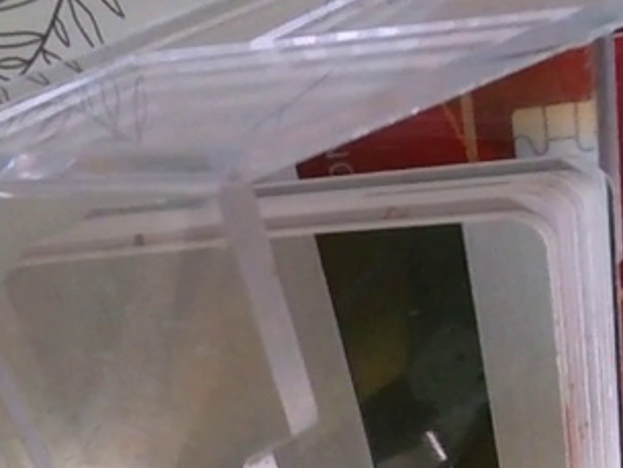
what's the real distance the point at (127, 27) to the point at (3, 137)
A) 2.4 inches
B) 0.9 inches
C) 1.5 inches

B

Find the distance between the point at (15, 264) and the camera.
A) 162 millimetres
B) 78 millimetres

B

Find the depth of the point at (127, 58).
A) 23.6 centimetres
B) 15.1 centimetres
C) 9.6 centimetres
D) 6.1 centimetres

C

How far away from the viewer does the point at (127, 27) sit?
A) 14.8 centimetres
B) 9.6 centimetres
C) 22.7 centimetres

B

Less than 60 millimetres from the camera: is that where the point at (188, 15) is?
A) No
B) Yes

A

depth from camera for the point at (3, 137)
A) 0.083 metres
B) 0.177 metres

A

